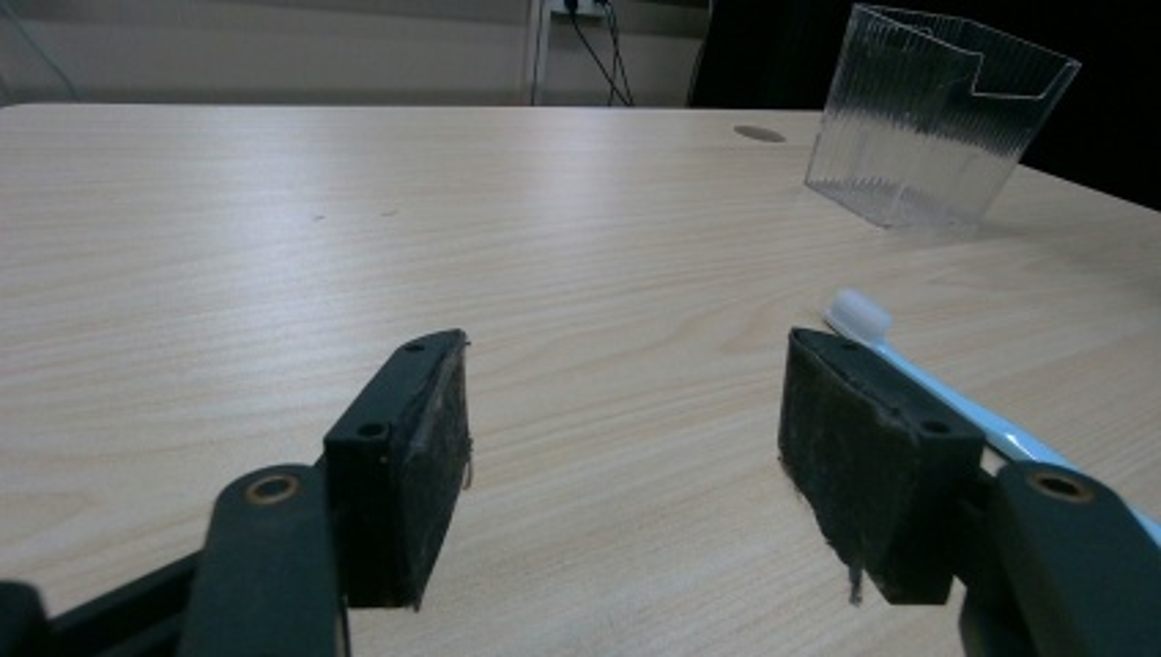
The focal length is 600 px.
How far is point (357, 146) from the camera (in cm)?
36.3
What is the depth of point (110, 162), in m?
0.295
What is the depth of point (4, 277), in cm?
20.5
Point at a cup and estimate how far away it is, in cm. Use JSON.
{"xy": [932, 116], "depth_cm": 33.4}
